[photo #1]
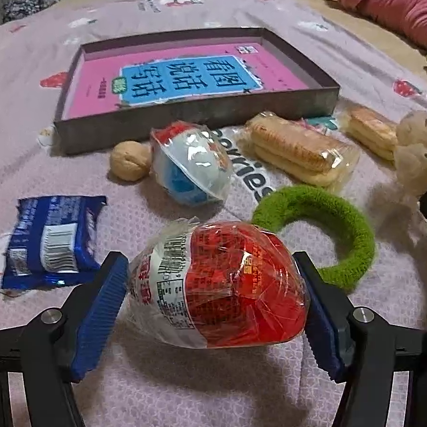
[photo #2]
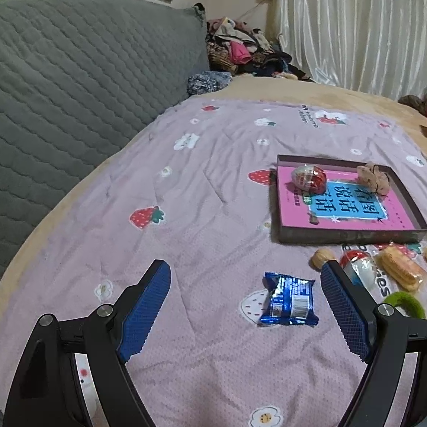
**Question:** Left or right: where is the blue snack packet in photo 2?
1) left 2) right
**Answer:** 2)

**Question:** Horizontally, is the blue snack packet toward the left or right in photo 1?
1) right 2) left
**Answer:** 2)

